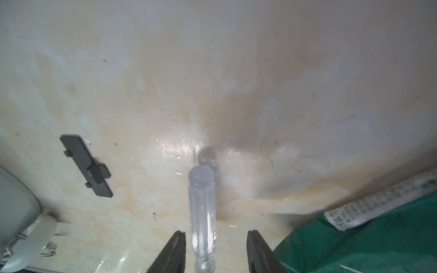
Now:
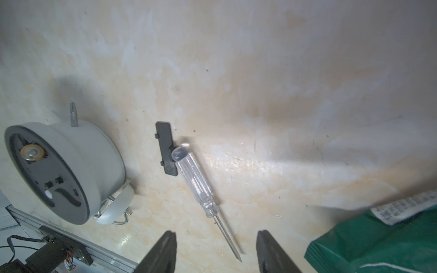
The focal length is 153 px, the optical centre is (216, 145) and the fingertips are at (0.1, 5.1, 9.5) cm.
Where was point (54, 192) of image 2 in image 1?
out of view
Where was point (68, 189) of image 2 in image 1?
out of view
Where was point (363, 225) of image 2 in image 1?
[317, 231]
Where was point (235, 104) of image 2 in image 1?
[158, 108]
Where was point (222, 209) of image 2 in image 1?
[175, 224]
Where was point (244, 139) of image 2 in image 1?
[179, 151]
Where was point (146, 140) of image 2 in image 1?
[57, 158]
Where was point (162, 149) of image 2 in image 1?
[82, 169]
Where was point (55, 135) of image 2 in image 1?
out of view
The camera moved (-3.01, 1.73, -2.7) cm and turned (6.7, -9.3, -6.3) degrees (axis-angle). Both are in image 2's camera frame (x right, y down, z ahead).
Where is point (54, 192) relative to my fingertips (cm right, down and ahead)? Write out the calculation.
Match in image 1: out of view, so can't triangulate
Estimated depth ≈ 16.7 cm
Right of the camera ≈ -17.7 cm
Down from the camera ≈ 4.7 cm
Offset = (right, down, depth) - fingertips = (-17.7, 4.7, 16.7) - (0.1, 5.1, 9.5) = (-17.8, -0.4, 7.2) cm
Would the fingertips close on that exact spot? no
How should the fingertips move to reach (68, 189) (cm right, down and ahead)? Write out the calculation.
Match in image 1: out of view, so can't triangulate
Estimated depth ≈ 15.5 cm
Right of the camera ≈ -15.0 cm
Down from the camera ≈ 4.1 cm
Offset = (right, down, depth) - fingertips = (-15.0, 4.1, 15.5) - (0.1, 5.1, 9.5) = (-15.1, -1.0, 6.0) cm
Would the fingertips close on that exact spot? no
